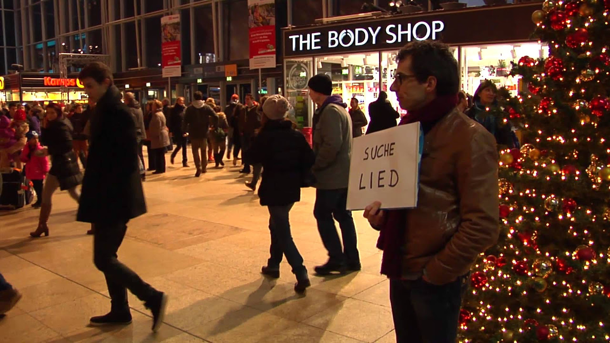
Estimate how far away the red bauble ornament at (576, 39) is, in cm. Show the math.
Opposite edges: (566, 44), (587, 32)
True size ≈ 13.2 cm
Size in the image = √((587 - 566)² + (44 - 32)²) = 24 px
Focal length ≈ 550 px
Depth = focal length · true size / size in the image = 550 · 13.2 / 24 = 302.5 cm
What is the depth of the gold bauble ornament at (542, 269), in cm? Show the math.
Opposite edges: (532, 268), (552, 268)
True size ≈ 10.9 cm
Size in the image = 552 - 532 = 20 px
Depth = focal length · true size / size in the image = 550 · 10.9 / 20 = 299.8 cm
